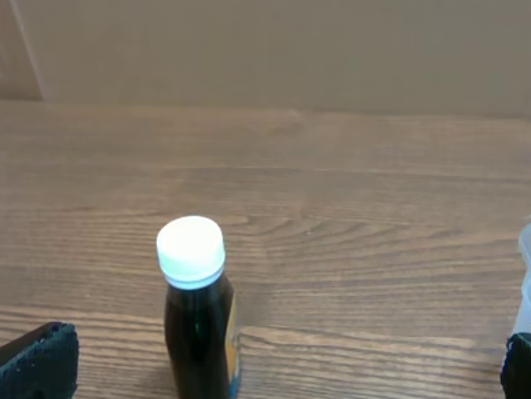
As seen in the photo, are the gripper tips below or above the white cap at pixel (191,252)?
below

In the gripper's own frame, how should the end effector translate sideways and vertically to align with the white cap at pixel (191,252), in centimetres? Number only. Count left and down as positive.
4.2, 3.8

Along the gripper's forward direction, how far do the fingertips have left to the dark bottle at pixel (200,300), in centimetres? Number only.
8.9

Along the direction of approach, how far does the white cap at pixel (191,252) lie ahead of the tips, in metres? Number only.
0.092

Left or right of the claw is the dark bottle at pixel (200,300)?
left

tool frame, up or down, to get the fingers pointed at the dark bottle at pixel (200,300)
down

